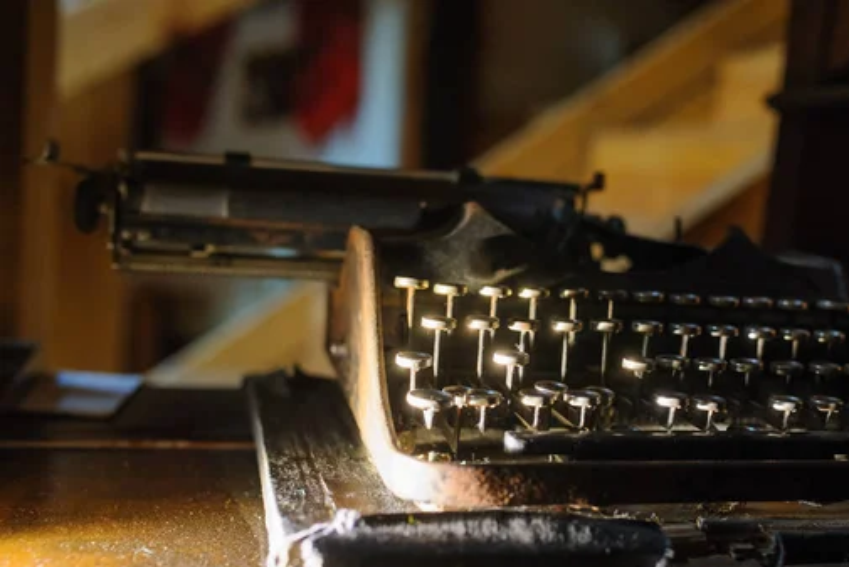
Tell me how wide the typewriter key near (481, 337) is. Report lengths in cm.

1.2 cm

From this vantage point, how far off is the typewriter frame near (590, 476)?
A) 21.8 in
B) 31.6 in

A)

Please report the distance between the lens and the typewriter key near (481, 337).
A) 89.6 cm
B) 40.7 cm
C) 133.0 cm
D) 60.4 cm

D)

